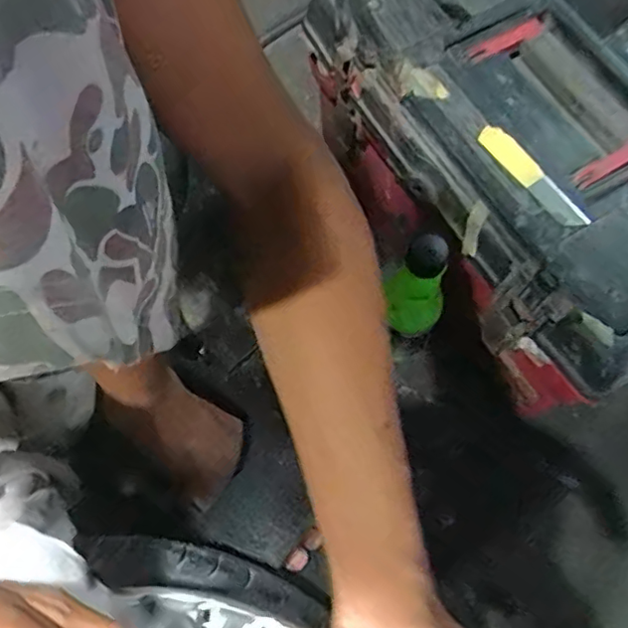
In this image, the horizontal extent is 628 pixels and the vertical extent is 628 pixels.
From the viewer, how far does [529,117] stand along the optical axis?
474mm

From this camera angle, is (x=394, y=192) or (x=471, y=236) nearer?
(x=471, y=236)

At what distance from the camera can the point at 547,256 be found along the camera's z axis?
42.0 centimetres

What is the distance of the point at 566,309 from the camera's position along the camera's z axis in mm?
412

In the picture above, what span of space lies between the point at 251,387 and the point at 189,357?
71 mm

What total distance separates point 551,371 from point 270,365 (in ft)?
0.735

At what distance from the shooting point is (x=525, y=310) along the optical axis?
0.445 m

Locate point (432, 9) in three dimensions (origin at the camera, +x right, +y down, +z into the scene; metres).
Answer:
(0.100, -0.258, 0.504)

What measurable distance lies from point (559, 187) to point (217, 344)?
0.356m

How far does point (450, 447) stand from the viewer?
0.586 metres

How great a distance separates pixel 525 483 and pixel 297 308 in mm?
370

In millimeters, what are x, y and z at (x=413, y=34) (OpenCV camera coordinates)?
(83, -233, 495)

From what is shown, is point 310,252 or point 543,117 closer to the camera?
point 310,252

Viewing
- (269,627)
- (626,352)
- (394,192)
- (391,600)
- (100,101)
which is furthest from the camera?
(394,192)

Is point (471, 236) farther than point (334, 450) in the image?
Yes

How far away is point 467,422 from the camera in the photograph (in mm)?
584

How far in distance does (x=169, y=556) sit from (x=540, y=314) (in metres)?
0.319

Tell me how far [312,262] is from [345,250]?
0.018m

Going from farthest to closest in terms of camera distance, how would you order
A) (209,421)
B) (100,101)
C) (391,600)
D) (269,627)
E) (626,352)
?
1. (209,421)
2. (626,352)
3. (269,627)
4. (391,600)
5. (100,101)

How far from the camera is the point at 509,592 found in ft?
1.755

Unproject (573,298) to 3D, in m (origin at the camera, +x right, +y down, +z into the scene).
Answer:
(0.181, -0.010, 0.409)

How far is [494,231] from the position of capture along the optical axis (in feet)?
1.456

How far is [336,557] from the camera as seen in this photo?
0.304 meters
